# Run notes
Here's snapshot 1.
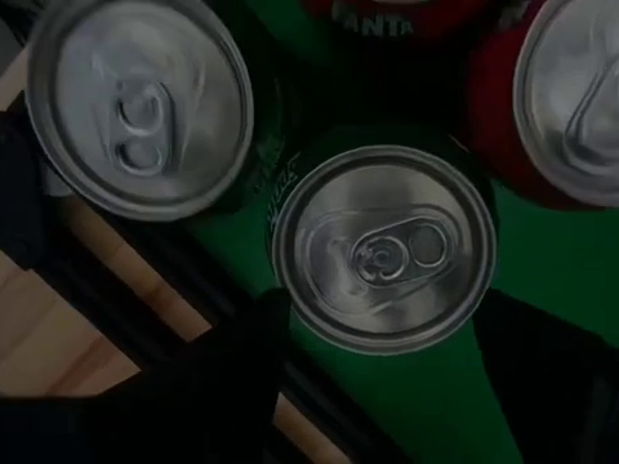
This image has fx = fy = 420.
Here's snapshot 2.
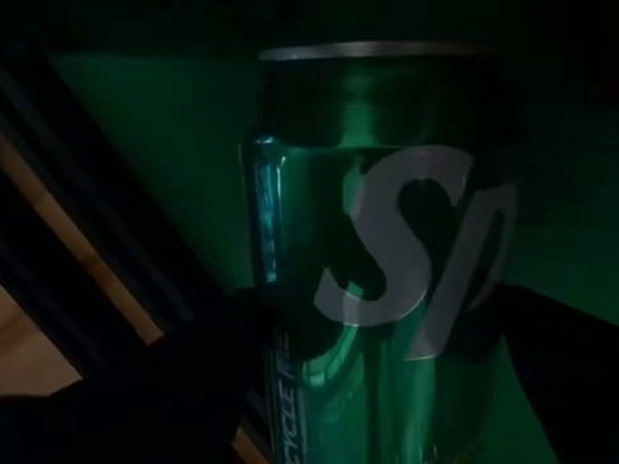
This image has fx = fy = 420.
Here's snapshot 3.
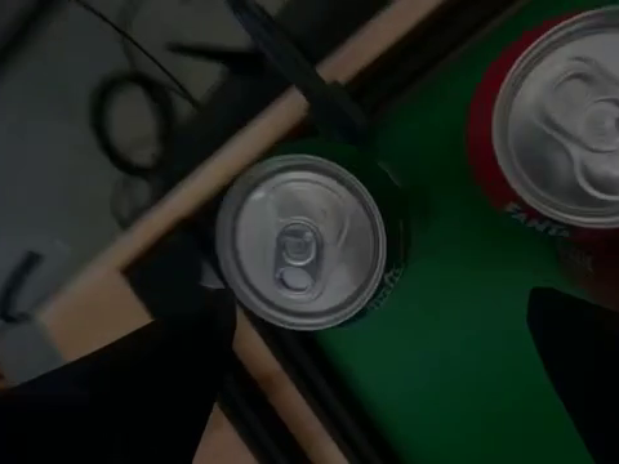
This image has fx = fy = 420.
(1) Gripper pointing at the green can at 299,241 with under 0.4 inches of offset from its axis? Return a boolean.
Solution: false
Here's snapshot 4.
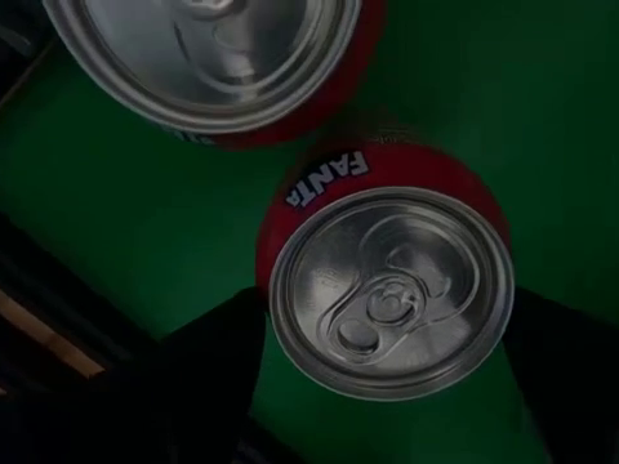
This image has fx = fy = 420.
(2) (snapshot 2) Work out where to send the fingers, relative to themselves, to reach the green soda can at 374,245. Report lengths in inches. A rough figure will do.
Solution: left by 0 inches; up by 1 inch; back by 1 inch
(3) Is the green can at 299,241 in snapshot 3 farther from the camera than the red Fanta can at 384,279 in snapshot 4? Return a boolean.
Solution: true
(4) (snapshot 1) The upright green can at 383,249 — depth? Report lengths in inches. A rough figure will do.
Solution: about 4 inches
